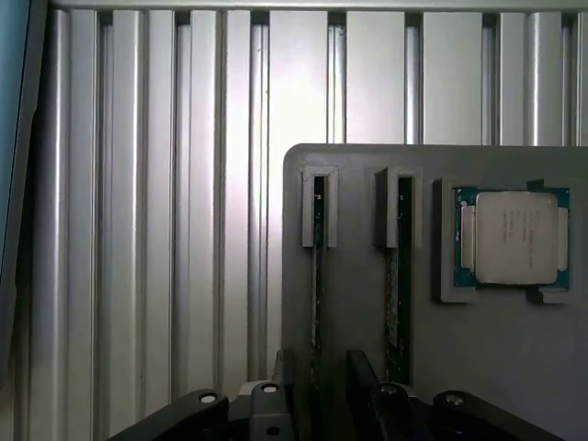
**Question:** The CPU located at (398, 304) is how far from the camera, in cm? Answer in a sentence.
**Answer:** The CPU located at (398, 304) has a depth from the camera of 16.0 cm.

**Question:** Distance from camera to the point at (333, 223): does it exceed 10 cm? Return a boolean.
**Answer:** True

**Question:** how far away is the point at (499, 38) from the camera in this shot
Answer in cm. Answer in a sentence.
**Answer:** The distance between the camera and the point at (499, 38) comes out to 18.6 cm.

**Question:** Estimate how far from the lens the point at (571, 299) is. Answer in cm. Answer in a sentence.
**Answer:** The camera sees the point at (571, 299) at a depth of 16.5 cm.

